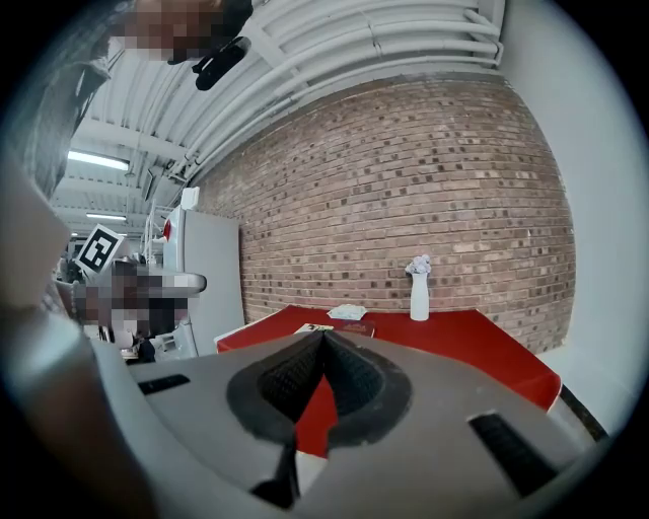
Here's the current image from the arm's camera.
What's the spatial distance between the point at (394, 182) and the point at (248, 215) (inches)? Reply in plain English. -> The distance is about 49.1 in.
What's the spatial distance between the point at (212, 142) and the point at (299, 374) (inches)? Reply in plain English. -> The distance is about 89.9 in.
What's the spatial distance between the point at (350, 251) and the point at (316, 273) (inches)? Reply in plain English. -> The distance is about 10.7 in.
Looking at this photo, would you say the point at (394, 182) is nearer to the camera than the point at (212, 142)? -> yes
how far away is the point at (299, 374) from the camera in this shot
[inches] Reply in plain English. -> I'd say 3.0 in.
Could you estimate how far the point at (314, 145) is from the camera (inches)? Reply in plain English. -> The point at (314, 145) sits about 40.7 in away.
